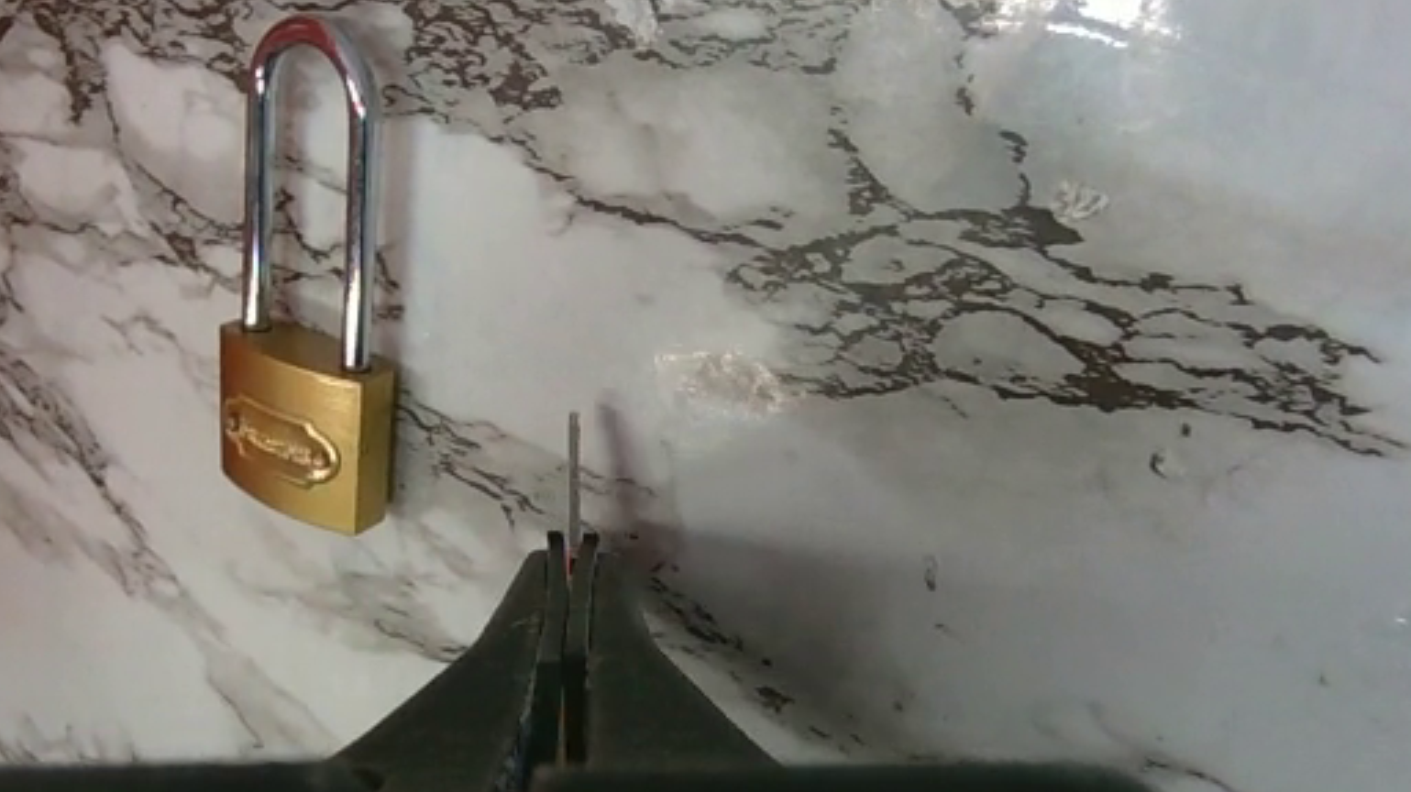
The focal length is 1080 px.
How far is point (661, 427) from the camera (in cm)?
14.4
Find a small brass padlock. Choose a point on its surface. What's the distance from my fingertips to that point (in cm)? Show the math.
Where the fingertips would meet: at (579, 580), depth ≈ 14.9 cm
Small brass padlock: at (306, 402), depth ≈ 16.0 cm
Forward = object depth - fingertip depth = 16.0 - 14.9 = 1.1 cm
Right of the fingertips ≈ -4.1 cm
Down from the fingertips ≈ -2.5 cm
Total distance = √(forward² + right² + down²) = √(1.1² + (-4.1)² + (-2.5)²) = 4.9 cm
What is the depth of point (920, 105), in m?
0.115
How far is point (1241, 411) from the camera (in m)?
0.108
